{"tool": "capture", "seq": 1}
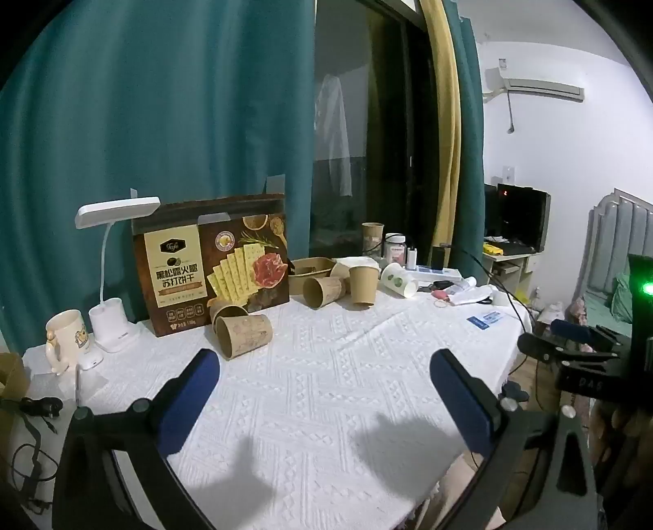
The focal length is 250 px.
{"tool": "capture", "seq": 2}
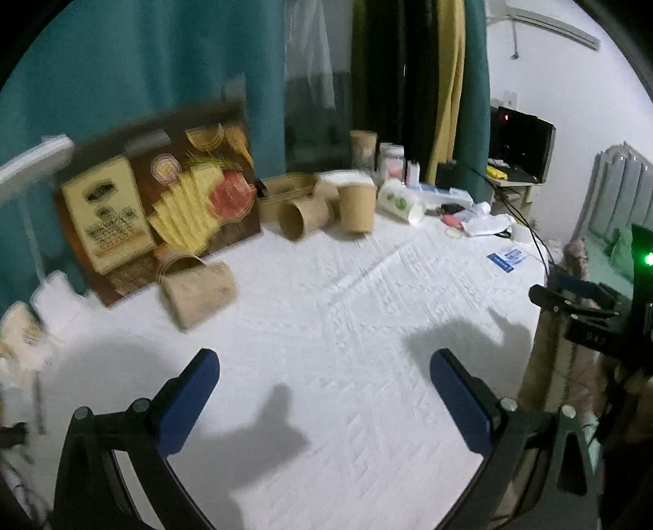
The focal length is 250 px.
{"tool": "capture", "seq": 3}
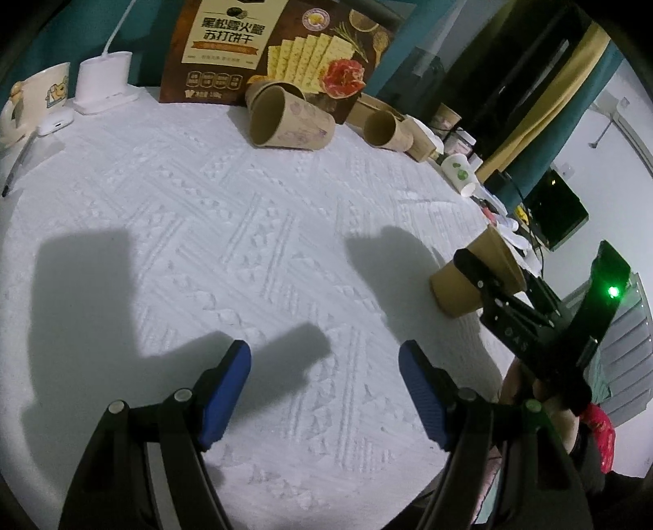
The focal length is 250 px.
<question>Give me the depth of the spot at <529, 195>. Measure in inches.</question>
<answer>It's 49.0 inches away.</answer>
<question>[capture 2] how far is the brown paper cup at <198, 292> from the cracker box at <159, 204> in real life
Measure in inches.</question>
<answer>approx 6.5 inches</answer>
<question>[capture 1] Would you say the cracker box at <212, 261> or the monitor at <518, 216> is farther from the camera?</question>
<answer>The monitor, by depth.</answer>
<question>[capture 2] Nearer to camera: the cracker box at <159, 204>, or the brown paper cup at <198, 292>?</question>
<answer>The brown paper cup, I think.</answer>
